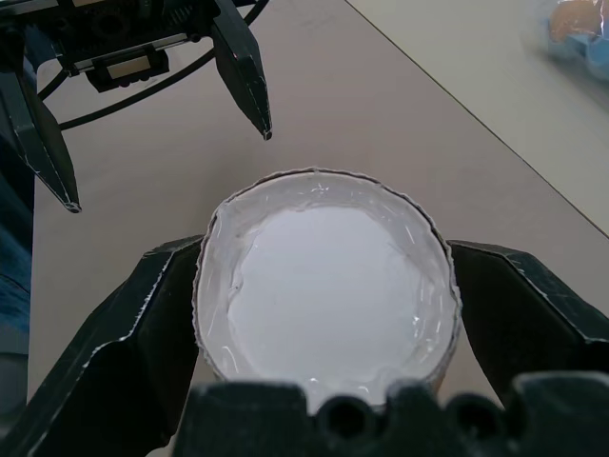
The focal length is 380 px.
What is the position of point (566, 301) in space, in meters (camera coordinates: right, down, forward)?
(0.045, 0.013, 0.064)

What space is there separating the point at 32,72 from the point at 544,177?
0.329 metres

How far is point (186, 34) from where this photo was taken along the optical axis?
0.180m

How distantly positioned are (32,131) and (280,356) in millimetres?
117

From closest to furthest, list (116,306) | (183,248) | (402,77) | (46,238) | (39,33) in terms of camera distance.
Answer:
(116,306) → (183,248) → (39,33) → (46,238) → (402,77)

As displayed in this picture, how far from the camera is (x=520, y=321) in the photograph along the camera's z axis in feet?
0.232

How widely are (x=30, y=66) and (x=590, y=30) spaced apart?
429mm

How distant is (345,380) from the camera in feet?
0.225

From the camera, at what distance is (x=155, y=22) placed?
0.168 metres

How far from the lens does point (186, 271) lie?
8.4 cm

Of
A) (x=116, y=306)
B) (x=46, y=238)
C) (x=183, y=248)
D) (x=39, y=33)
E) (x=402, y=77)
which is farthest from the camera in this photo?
(x=402, y=77)

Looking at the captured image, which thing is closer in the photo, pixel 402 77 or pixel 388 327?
pixel 388 327

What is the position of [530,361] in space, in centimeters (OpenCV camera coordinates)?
(4.1, 2.4, 6.8)

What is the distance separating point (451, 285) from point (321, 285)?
27mm

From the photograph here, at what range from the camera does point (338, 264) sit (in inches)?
3.28

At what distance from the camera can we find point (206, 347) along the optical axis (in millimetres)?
72

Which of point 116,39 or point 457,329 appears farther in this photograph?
point 116,39

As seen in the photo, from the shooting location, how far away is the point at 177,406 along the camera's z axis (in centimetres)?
7.2

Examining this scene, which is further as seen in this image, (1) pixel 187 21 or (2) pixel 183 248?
(1) pixel 187 21

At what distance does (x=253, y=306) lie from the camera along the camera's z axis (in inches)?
3.08

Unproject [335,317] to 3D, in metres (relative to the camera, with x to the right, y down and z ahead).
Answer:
(0.007, 0.018, 0.077)
